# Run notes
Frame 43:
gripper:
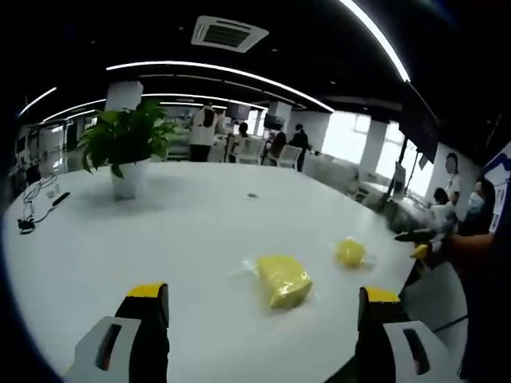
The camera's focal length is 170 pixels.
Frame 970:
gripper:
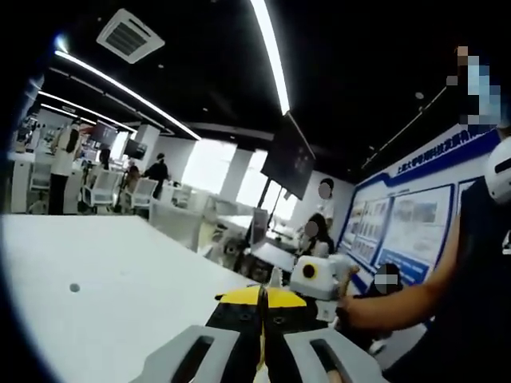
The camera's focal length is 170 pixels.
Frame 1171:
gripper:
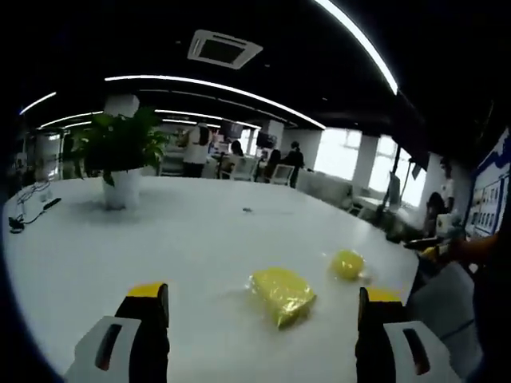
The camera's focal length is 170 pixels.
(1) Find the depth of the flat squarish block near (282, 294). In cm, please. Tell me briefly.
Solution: Somewhere near 21.7cm.
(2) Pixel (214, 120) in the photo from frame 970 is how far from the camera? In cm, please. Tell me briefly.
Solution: I'd estimate 402.4cm.
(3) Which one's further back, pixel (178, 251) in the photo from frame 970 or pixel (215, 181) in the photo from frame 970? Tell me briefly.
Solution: I think pixel (215, 181) in the photo from frame 970.
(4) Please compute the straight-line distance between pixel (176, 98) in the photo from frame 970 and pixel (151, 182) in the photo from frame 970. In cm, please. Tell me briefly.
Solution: roughly 231.0cm
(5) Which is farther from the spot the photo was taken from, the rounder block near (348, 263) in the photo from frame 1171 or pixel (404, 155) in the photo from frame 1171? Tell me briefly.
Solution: Pixel (404, 155) in the photo from frame 1171 is the farther one.
